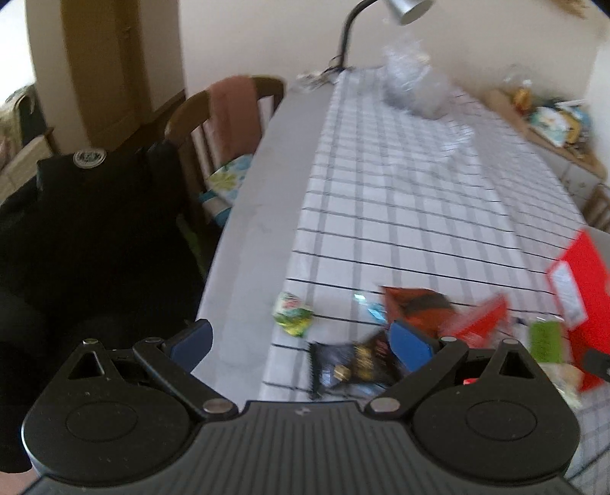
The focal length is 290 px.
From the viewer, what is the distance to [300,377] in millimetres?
236

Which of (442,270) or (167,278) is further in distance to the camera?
(167,278)

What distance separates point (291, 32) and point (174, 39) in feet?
6.663

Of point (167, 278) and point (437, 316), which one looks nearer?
point (437, 316)

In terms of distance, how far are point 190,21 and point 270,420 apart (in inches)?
48.61

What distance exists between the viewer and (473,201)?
42.1 centimetres

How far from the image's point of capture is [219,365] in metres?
0.239

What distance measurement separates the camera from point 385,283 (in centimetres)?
30.8

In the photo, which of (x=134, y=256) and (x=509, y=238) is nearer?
(x=509, y=238)

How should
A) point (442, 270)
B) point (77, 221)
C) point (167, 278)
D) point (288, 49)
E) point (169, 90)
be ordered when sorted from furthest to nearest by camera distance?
point (169, 90), point (288, 49), point (167, 278), point (77, 221), point (442, 270)

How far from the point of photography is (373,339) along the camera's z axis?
22.4 cm

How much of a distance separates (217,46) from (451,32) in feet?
2.927

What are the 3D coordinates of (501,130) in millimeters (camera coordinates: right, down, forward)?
(637, -396, 681)

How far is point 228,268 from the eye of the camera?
31.0cm

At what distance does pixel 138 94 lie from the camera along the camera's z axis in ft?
6.181

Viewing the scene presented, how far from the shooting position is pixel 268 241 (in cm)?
33.8

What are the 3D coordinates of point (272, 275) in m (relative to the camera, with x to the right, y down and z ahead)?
(-0.031, 0.022, 0.308)

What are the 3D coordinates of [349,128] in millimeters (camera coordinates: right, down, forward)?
(100, -265, 551)

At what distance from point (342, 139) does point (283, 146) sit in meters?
0.118

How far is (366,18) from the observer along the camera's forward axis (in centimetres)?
72.6

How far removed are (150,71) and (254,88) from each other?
1.966 meters

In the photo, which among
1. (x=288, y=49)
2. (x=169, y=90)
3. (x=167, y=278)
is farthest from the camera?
(x=169, y=90)

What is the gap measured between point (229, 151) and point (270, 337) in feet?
2.124
